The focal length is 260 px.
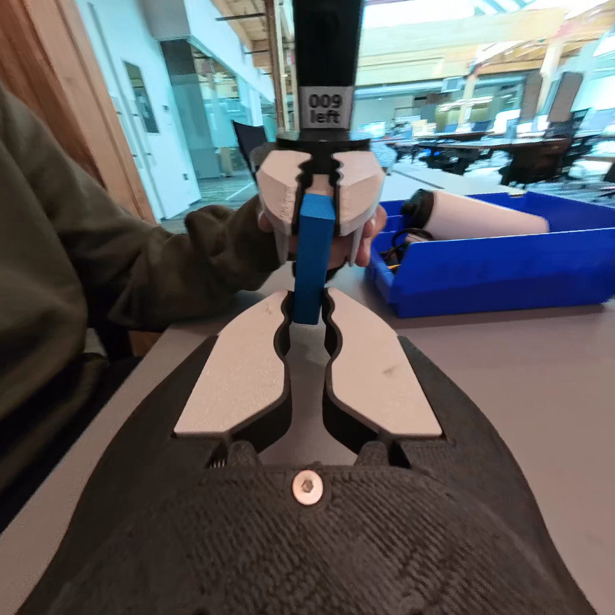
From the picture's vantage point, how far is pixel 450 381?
7.7cm

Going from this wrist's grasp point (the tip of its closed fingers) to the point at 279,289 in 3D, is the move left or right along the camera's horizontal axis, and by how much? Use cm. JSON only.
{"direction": "left", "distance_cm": 4.5}

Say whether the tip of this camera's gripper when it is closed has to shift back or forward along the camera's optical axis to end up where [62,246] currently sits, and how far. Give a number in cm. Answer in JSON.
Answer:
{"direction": "forward", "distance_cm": 13.5}

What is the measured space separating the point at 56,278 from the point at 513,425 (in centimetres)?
43.7

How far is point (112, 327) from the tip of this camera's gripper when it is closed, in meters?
0.404

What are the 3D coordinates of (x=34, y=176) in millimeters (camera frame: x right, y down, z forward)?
(-276, -133, 261)

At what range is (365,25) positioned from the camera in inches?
184.97

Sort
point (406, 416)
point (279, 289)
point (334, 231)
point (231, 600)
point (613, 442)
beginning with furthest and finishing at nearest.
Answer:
point (279, 289) → point (613, 442) → point (334, 231) → point (406, 416) → point (231, 600)

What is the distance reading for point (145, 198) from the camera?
2.577ft

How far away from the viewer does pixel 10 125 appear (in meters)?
0.249

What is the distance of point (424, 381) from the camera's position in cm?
7.7

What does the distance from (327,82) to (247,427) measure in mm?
226

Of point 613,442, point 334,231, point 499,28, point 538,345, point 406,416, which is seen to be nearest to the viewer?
point 406,416

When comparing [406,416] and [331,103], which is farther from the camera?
[331,103]

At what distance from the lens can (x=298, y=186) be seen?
0.117 metres

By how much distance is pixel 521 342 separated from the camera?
0.278 metres

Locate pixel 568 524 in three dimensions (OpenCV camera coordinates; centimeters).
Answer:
(15.1, 12.5, 14.9)

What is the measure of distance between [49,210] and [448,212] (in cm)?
49.1

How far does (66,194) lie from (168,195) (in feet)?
15.689

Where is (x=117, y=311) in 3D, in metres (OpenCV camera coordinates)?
(-0.250, 0.006, 0.338)

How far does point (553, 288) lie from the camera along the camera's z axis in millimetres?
305

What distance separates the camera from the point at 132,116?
3.474 meters

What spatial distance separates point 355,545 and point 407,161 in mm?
5688

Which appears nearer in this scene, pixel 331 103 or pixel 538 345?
pixel 331 103

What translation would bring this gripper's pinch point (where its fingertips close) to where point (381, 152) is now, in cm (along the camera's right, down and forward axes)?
(4.8, -9.3, 2.4)

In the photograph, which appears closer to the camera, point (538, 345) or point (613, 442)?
point (613, 442)

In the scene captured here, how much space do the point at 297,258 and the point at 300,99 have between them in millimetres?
154
